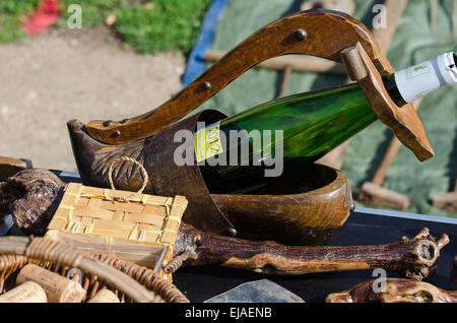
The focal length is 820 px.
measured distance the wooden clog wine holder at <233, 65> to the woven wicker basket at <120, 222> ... 19.4 cm.
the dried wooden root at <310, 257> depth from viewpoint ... 80.8 cm.
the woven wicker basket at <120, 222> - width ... 11.9 cm.
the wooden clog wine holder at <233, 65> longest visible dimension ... 33.4 cm.
